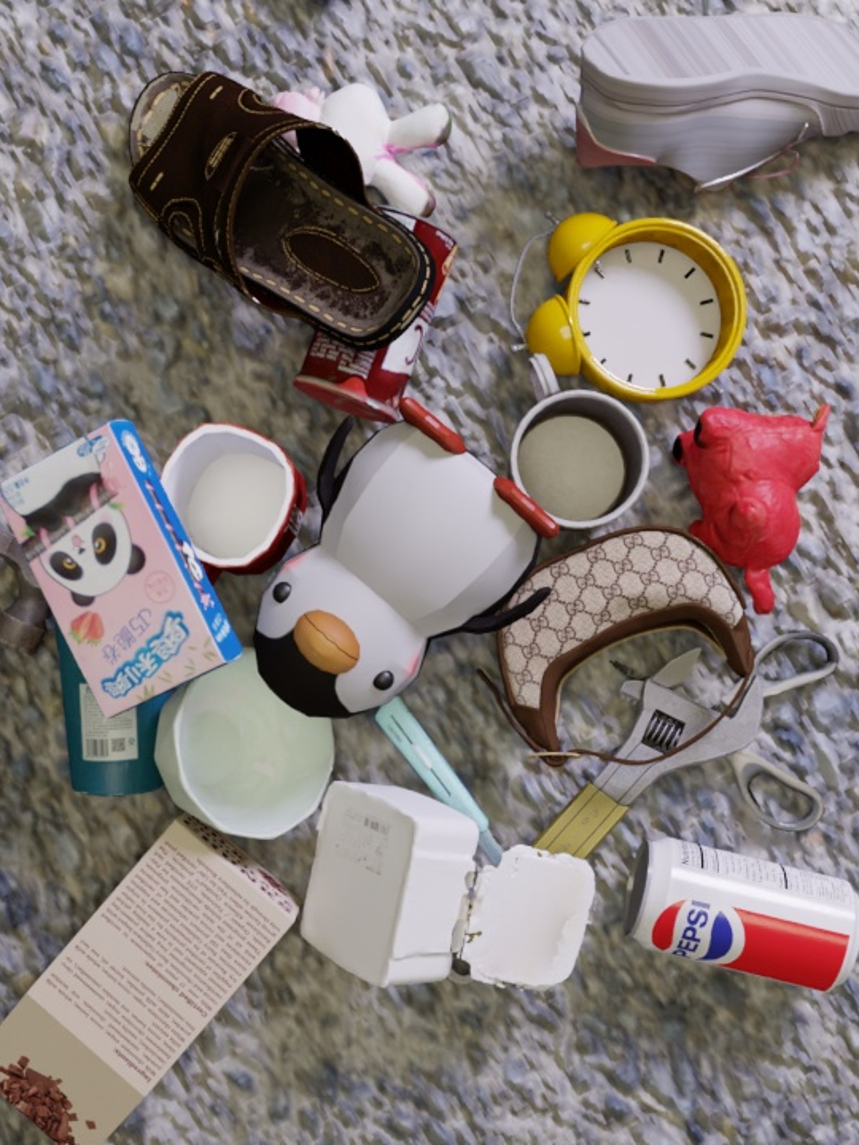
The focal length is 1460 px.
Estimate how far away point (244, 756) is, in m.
0.878
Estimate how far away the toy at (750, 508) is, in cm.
91.1
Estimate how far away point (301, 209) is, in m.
0.850
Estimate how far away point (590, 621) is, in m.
0.876
